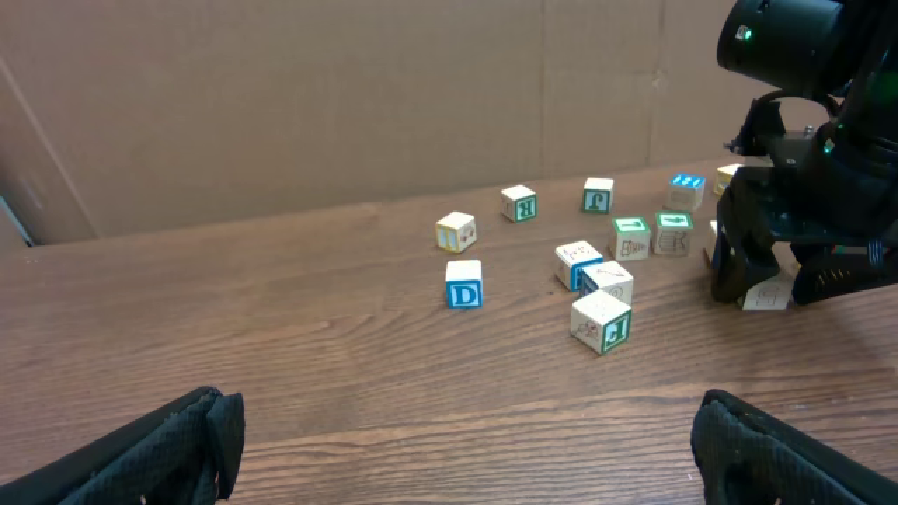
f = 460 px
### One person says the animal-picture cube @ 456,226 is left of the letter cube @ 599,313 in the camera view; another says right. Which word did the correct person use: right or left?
Left

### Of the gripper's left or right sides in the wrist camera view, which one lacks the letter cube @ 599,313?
Left

